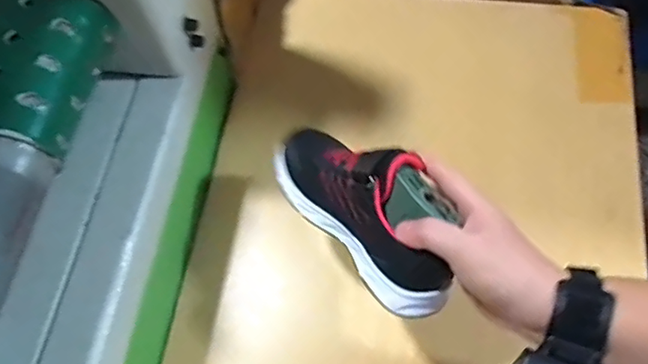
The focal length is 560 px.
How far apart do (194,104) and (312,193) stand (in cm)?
16.3

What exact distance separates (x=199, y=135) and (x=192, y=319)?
0.20m

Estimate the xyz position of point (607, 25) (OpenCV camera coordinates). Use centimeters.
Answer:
(35.3, -19.4, 70.1)

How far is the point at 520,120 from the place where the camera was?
0.68m

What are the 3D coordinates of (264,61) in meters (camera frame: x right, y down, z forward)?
(-0.076, -0.154, 0.718)

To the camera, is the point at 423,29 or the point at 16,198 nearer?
the point at 16,198

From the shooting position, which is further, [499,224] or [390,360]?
[390,360]

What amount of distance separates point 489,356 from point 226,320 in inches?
10.39

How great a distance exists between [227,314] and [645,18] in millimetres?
1073

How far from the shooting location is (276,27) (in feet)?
2.43

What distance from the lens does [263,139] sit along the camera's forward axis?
0.66 metres

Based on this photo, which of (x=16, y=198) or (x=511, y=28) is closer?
(x=16, y=198)

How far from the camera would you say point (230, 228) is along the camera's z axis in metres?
0.62

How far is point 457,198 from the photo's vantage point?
0.45 m

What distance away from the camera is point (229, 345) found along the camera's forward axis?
1.878 ft

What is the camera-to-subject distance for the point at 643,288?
37.4 cm

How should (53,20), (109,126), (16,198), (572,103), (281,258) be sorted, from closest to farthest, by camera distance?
(16,198)
(53,20)
(109,126)
(281,258)
(572,103)

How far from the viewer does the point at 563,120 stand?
2.183 feet

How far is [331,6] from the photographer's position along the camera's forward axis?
2.364 feet

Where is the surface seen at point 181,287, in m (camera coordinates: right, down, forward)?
(-0.151, 0.113, 0.599)

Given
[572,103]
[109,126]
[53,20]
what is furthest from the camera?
[572,103]

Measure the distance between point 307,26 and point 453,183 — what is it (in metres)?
0.36

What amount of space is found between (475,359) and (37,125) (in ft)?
1.44
